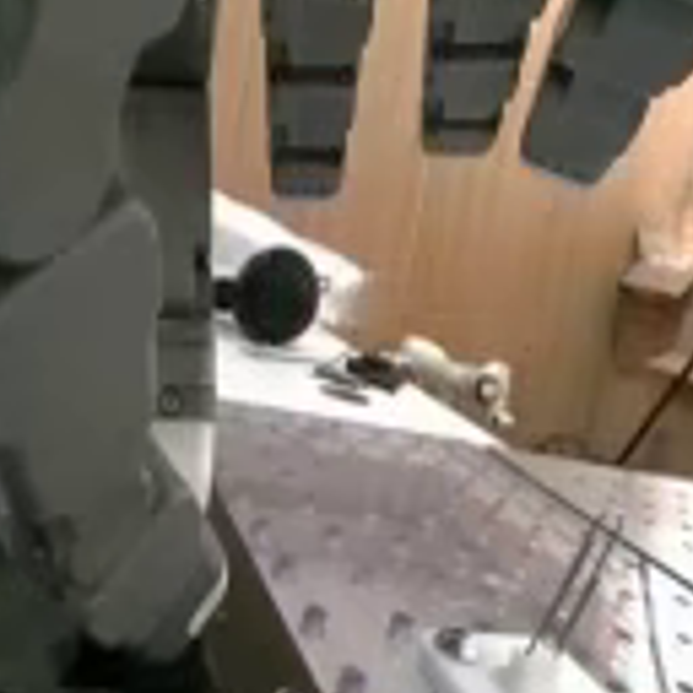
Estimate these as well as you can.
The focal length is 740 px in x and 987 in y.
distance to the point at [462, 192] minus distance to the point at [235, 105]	0.50 m.
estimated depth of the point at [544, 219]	3.16 m.
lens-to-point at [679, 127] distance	3.37 m.
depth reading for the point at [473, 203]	3.01 m.
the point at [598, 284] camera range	3.31 m.
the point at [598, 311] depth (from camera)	3.33 m.
